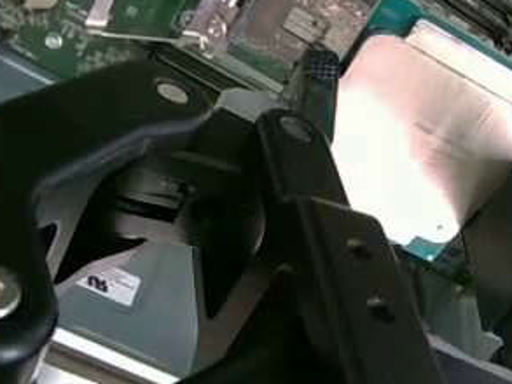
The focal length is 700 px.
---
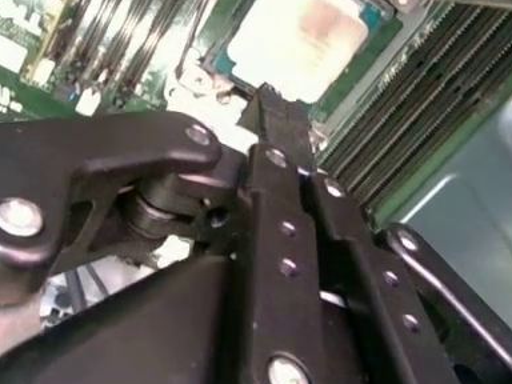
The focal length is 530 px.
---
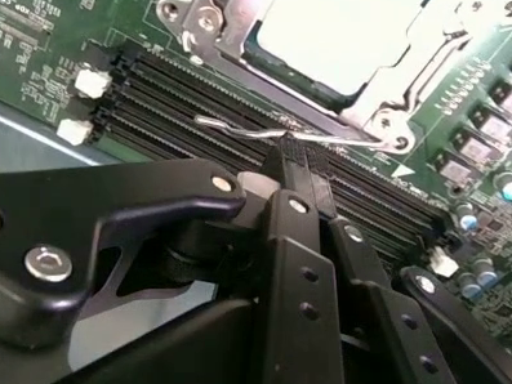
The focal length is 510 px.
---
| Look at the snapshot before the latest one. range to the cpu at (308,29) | 19.6 centimeters. |
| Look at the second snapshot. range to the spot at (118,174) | 9.3 centimeters. |
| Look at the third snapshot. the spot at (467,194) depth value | 20.1 centimeters. |
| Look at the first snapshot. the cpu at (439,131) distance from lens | 14.0 centimeters. |
